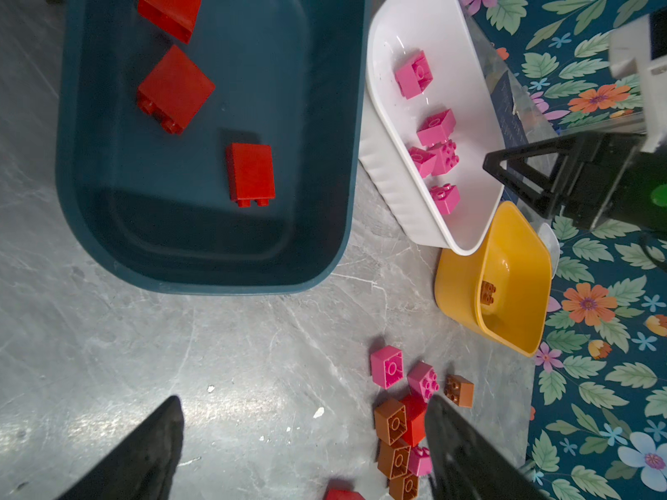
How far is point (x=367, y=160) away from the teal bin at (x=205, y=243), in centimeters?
17.0cm
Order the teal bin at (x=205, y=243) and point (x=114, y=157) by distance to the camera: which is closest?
point (x=114, y=157)
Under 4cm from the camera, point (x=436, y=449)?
no
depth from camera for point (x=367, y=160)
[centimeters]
28.0cm
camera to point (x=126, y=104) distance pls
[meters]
0.166m
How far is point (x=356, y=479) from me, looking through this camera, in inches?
12.4in
